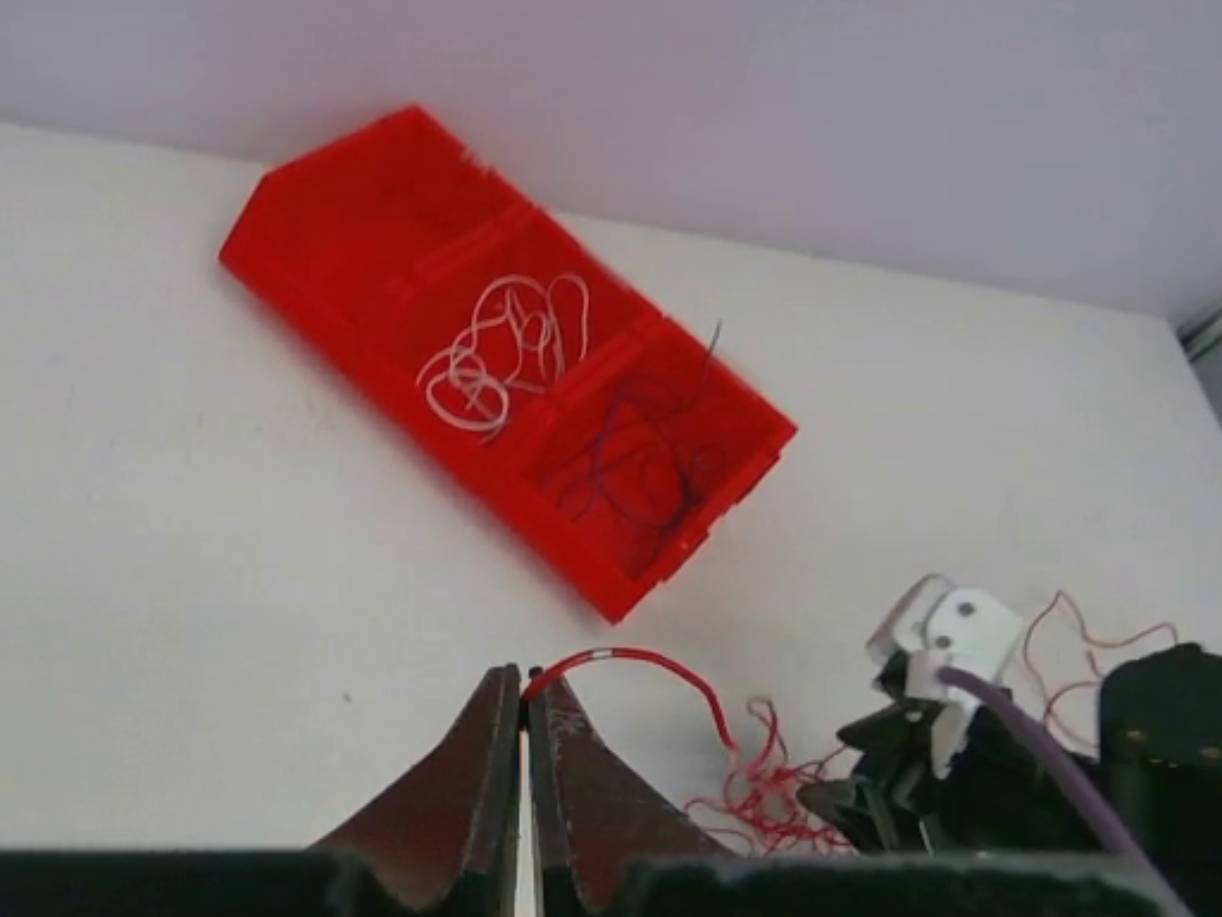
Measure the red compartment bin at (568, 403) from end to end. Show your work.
True size ≈ 36.2 cm
Edges: (306, 157), (708, 529)
Size in pixels = √((708 − 306)² + (529 − 157)²) = 548 px
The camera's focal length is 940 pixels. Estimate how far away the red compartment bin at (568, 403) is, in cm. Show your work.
Distance = focal length × true size ÷ size in pixels = 940 × 36.2 ÷ 548 = 62.1 cm
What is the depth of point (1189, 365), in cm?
94.8
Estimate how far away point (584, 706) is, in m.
0.571
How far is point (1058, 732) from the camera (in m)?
0.655
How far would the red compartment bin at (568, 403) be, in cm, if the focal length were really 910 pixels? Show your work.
Distance = focal length × true size ÷ size in pixels = 910 × 36.2 ÷ 548 = 60.1 cm
